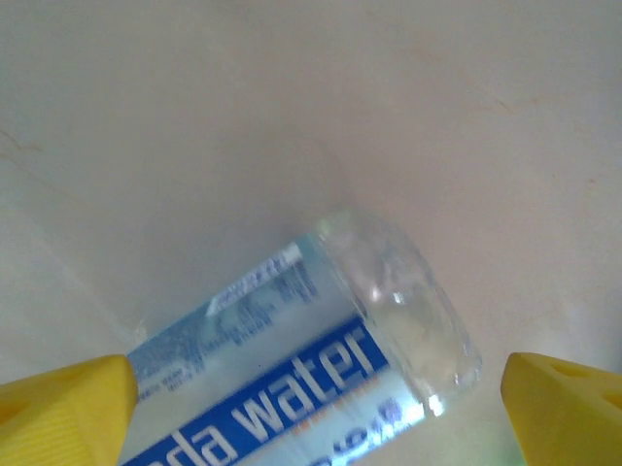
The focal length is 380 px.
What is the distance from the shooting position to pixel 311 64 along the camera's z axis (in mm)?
128

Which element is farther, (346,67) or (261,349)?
(346,67)

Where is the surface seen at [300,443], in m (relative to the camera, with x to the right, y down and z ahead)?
(-0.003, 0.051, 0.092)

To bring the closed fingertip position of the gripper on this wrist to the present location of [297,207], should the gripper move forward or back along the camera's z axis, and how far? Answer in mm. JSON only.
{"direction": "forward", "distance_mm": 44}

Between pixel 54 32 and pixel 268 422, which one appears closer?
pixel 268 422

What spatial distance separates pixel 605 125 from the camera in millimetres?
147

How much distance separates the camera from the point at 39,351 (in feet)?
0.448

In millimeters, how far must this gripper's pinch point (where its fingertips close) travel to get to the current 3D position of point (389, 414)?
20

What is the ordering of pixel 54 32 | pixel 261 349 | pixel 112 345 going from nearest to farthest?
pixel 261 349, pixel 54 32, pixel 112 345

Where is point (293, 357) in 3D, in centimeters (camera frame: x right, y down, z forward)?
(-0.4, 2.9, 8.8)

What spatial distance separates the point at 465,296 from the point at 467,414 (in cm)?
5.6

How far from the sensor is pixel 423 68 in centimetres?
13.3

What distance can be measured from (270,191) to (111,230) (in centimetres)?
5.6

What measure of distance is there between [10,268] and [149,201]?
0.053 meters

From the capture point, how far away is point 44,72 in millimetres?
118

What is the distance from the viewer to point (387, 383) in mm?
92

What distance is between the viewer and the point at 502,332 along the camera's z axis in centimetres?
16.1

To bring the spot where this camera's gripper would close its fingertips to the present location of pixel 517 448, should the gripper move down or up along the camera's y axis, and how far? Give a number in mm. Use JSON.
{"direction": "down", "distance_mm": 65}

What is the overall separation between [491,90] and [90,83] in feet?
0.449

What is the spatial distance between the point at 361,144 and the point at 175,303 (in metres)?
0.089

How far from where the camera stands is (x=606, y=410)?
64mm

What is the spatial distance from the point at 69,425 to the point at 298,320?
0.048 metres

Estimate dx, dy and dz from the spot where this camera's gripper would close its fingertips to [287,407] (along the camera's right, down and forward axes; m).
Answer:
(-0.007, 0.006, -0.004)

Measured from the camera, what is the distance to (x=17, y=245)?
0.128 meters

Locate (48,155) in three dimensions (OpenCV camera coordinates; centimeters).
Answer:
(-8.6, -2.5, 12.3)

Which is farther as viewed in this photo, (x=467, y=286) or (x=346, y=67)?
(x=467, y=286)

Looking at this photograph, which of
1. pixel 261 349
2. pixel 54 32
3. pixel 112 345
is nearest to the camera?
pixel 261 349
